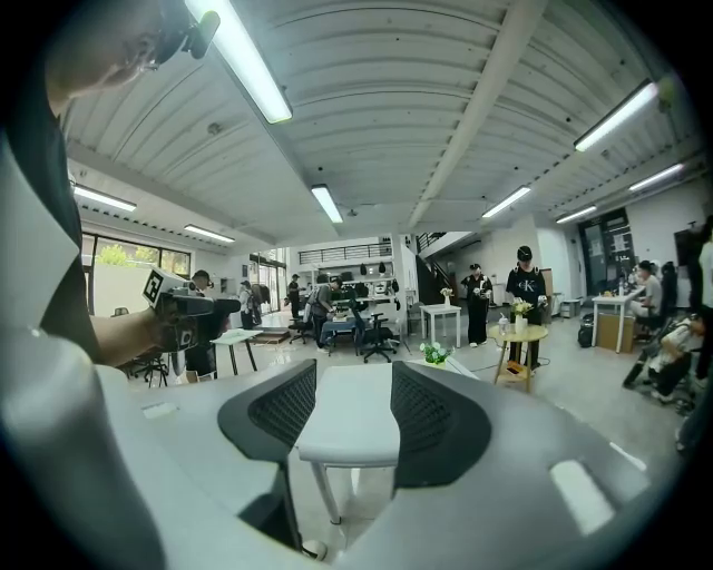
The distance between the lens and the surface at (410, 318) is 395 cm.
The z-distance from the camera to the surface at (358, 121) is 130 cm.
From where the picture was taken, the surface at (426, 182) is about 239 cm away.
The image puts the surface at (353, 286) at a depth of 410 cm.
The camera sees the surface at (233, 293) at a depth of 463 cm.
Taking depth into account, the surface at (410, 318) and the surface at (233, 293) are 521 cm apart.
